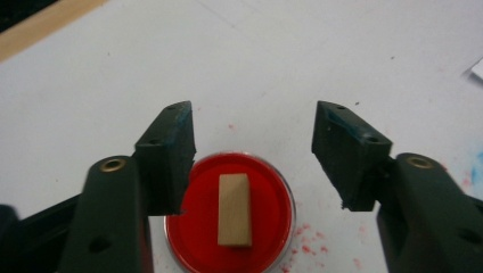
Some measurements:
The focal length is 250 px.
### Give an estimate of the overall length of the wooden block at pixel 234,196. (in mm) Spell it out.
forty millimetres

### the wooden block at pixel 234,196 how wide
(in mm) Spell it out.
eighteen millimetres

